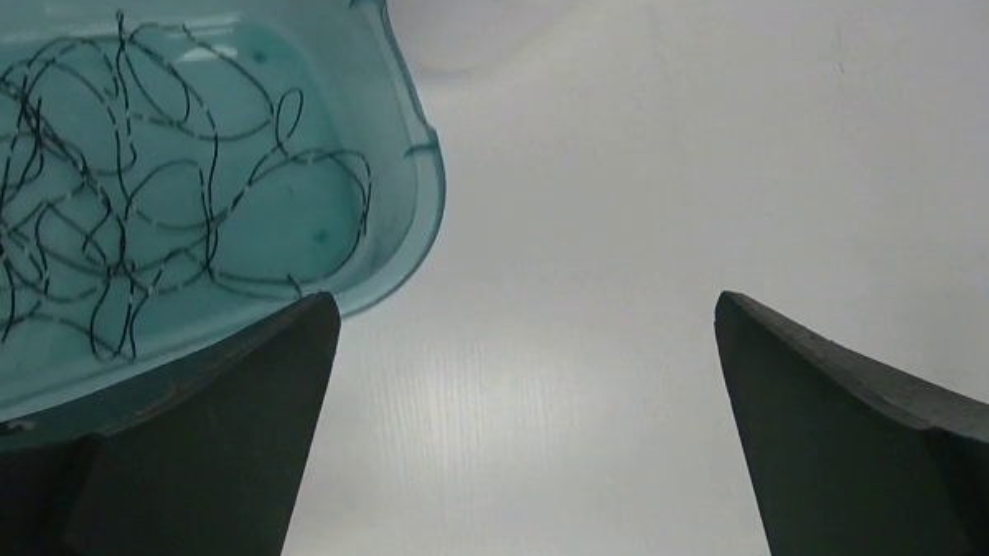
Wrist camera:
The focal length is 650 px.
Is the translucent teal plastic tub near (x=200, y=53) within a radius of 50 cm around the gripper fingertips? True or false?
true

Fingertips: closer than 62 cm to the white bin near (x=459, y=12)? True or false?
true

